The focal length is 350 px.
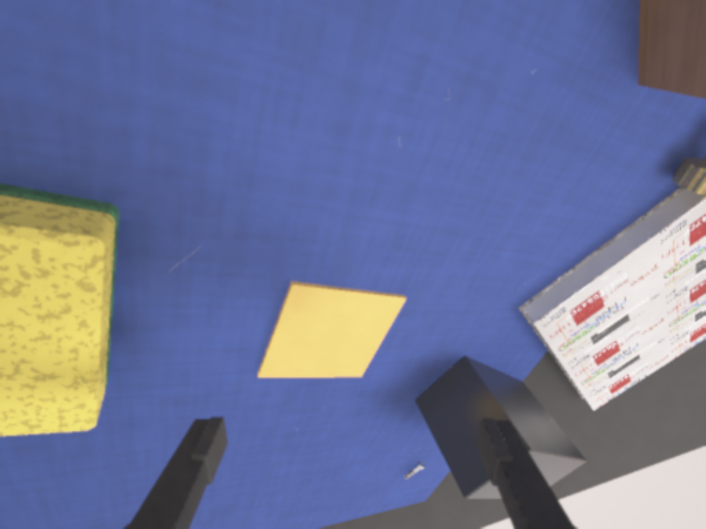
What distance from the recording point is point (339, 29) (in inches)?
4.12

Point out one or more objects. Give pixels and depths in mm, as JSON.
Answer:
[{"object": "book", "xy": [629, 301], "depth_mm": 230}, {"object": "tile", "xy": [328, 331], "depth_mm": 176}, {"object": "block", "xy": [499, 400], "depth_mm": 210}]

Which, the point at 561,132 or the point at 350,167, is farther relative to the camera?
the point at 561,132

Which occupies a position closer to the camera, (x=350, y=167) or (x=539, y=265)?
(x=350, y=167)

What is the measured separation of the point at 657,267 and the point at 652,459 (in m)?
0.683

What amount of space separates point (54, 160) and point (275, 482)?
0.244m

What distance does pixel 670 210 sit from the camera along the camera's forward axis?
0.198m

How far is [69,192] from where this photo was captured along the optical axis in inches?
4.23

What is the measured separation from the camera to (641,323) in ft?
0.838

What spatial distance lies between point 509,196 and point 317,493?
0.272m

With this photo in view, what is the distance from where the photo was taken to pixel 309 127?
118 mm

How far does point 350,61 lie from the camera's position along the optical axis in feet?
0.362

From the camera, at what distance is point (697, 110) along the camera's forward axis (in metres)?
0.169

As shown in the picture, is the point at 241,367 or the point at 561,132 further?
the point at 241,367

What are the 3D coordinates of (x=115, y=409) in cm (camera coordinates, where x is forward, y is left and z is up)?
(16.5, 11.1, -6.8)

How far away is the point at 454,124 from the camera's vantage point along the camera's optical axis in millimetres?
134

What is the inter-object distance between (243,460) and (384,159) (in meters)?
0.206

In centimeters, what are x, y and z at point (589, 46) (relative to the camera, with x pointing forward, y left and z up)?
(13.2, -8.8, 8.2)
